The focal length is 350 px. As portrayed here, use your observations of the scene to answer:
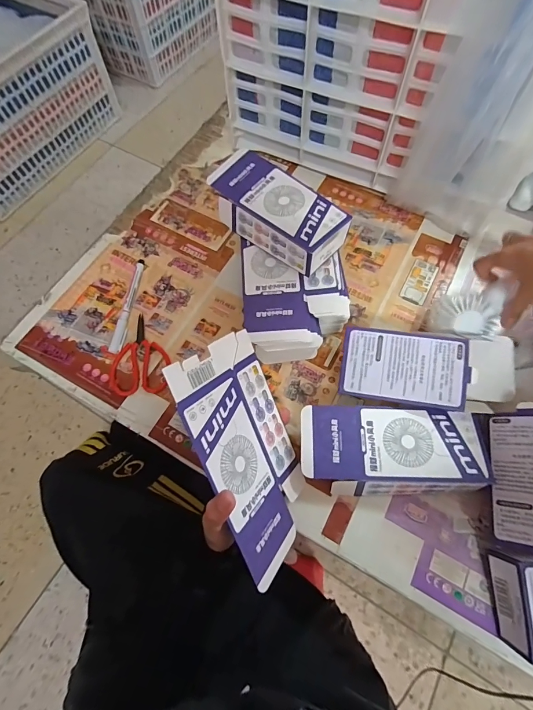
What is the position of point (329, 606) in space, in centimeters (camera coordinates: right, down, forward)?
(8.5, 33.8, 46.4)

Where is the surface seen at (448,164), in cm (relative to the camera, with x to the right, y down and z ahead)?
(21.4, -22.5, 40.7)

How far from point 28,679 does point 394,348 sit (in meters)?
1.241

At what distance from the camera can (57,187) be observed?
1552mm

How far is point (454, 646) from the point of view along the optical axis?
893 millimetres

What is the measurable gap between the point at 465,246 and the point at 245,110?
40.0cm

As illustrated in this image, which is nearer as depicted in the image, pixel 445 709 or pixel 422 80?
pixel 422 80

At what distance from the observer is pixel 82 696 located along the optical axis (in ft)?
1.351

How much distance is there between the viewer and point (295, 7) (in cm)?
40.1

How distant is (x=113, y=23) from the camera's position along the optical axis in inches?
62.97

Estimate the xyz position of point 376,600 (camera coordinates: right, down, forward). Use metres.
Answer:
(0.298, 0.665, 0.938)

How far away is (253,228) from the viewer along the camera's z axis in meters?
0.448

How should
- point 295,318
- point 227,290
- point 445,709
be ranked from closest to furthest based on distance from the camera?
point 295,318
point 227,290
point 445,709

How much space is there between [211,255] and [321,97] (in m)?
0.260

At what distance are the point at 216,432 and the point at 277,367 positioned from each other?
16.6cm

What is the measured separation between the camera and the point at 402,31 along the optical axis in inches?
14.69

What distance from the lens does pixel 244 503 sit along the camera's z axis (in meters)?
0.317

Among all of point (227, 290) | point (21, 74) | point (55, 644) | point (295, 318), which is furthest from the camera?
point (21, 74)

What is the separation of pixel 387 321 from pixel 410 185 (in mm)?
185

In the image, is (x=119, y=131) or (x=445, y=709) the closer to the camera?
(x=445, y=709)

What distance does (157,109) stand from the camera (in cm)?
165.3

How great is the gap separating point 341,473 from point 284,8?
53.6cm

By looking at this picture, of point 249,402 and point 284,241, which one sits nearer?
point 249,402
